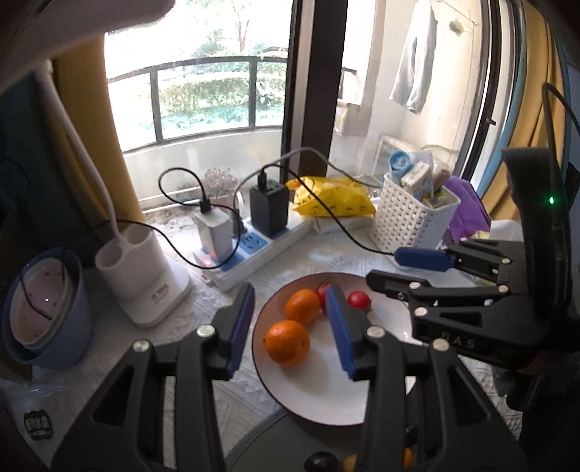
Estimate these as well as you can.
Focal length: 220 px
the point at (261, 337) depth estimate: 0.20 metres
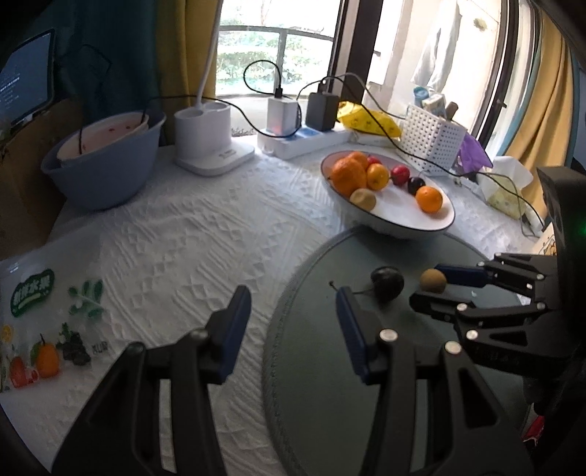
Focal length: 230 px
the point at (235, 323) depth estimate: 0.09 metres
